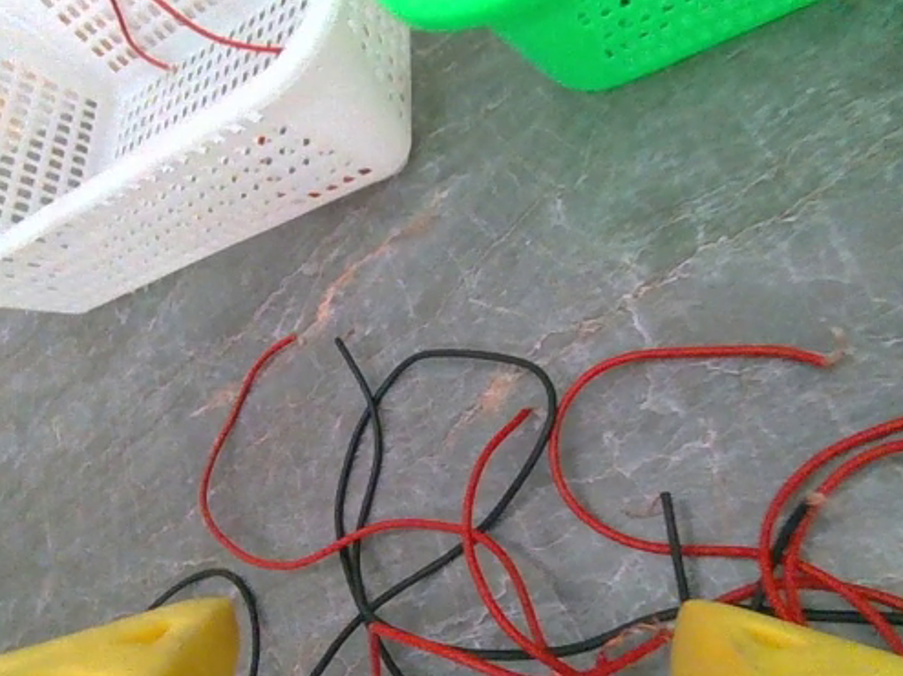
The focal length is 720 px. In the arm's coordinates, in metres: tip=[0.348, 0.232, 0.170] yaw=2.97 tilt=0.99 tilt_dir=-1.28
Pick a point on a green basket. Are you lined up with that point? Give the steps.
Green basket: at (600, 8)
Spot straight below the gripper: (743, 648)
Offset right in the image: about -0.001 m
Offset up in the image: about 0.196 m
Image right, in the arm's axes = (cos(yaw), sin(yaw)) = (cos(2.97), sin(2.97)) = (-0.985, 0.171)
Image up, in the arm's axes = (-sin(yaw), cos(yaw)) = (-0.171, -0.985)
Move = offset right * image right + offset up * image up = -0.001 * (-0.985, 0.171) + 0.196 * (-0.171, -0.985) = (-0.033, -0.193) m
Target = tip + move = (0.348, 0.232) + (-0.033, -0.193) = (0.315, 0.039) m
Length of the move = sqrt((-0.033)^2 + (-0.193)^2) = 0.196 m
Lined up (within 0.02 m)? 0.196 >= 0.02, so no
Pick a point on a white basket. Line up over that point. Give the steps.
White basket: at (169, 170)
Spot straight below the gripper: (743, 648)
Offset right in the image: about -0.171 m
Offset up in the image: about 0.178 m
Image right, in the arm's axes = (cos(yaw), sin(yaw)) = (cos(2.97), sin(2.97)) = (-0.985, 0.171)
Image up, in the arm's axes = (-sin(yaw), cos(yaw)) = (-0.171, -0.985)
Move = offset right * image right + offset up * image up = -0.171 * (-0.985, 0.171) + 0.178 * (-0.171, -0.985) = (0.138, -0.205) m
Target = tip + move = (0.348, 0.232) + (0.138, -0.205) = (0.486, 0.027) m
Length of the move = sqrt(0.138^2 + (-0.205)^2) = 0.247 m
Lined up before moving (within 0.02 m)? 0.247 >= 0.02, so no
